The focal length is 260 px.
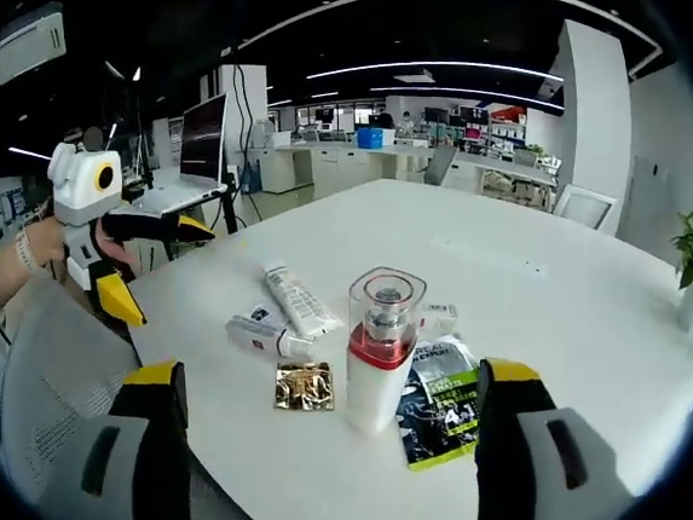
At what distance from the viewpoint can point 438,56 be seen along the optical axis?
3.192m

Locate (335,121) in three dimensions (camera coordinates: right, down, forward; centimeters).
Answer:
(-20.0, -292.4, 483.3)

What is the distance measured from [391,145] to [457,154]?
2.853 ft

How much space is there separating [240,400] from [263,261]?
31.8 cm

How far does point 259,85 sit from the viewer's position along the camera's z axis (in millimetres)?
3423

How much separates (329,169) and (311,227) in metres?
2.518

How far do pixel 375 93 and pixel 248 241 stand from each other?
5.641 meters

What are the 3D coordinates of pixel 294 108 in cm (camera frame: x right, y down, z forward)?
(-109.2, -329.0, 475.0)

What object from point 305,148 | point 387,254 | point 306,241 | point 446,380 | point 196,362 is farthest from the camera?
point 305,148

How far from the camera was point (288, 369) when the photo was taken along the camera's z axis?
274mm

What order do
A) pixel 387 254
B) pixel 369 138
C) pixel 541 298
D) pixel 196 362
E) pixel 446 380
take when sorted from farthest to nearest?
pixel 369 138 > pixel 387 254 > pixel 541 298 > pixel 196 362 > pixel 446 380

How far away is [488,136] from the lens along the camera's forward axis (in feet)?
12.869

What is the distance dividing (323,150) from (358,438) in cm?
308.7

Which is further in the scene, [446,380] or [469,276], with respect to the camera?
[469,276]

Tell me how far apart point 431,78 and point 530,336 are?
19.202 feet

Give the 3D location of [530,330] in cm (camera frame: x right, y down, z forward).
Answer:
(27.9, 10.9, 30.2)

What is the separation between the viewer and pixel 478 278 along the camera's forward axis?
0.432m

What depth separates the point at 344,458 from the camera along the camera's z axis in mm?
180

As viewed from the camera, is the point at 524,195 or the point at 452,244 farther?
the point at 524,195

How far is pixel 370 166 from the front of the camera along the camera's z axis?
2690 millimetres

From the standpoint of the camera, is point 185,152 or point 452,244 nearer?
point 452,244

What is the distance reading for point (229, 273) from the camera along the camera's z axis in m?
0.460

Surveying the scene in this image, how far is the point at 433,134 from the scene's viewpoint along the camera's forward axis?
470.3 centimetres
